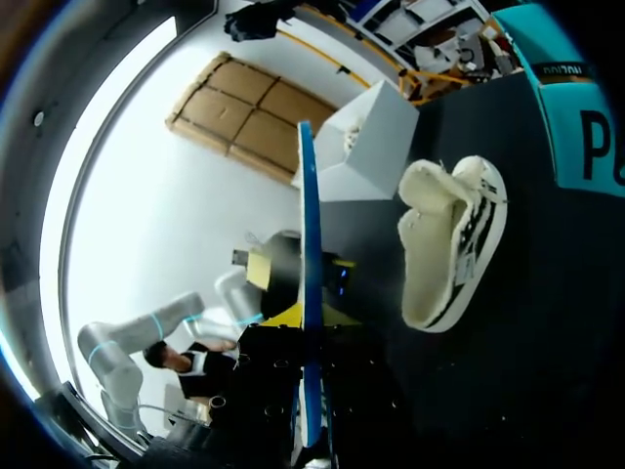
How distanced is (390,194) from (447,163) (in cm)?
15.1

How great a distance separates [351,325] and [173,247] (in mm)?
1606

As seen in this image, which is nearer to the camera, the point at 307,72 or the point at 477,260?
the point at 477,260

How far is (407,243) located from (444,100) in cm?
43.9

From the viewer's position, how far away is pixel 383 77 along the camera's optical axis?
1.636 meters

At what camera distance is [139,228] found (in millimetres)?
1163

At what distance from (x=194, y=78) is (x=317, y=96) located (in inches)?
41.62

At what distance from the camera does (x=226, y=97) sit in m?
1.231

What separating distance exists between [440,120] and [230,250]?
149.5 centimetres

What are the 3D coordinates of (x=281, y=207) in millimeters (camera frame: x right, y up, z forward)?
(-236, 185, 1581)

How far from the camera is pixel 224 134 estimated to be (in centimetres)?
126.3

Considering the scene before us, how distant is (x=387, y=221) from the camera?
0.421m

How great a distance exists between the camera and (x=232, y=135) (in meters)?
1.284

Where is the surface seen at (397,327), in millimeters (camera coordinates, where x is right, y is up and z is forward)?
(135, -152, 281)

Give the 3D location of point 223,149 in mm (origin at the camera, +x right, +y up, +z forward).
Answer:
(-636, 589, 1298)

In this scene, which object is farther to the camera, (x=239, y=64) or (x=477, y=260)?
(x=239, y=64)

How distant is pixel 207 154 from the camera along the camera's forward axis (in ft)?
4.383

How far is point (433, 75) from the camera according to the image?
1302mm

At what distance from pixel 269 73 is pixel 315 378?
189.2cm

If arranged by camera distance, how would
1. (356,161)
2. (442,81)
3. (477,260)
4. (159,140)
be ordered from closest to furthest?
1. (477,260)
2. (356,161)
3. (159,140)
4. (442,81)

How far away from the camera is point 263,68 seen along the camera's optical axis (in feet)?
4.284

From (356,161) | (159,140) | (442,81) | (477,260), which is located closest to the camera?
(477,260)
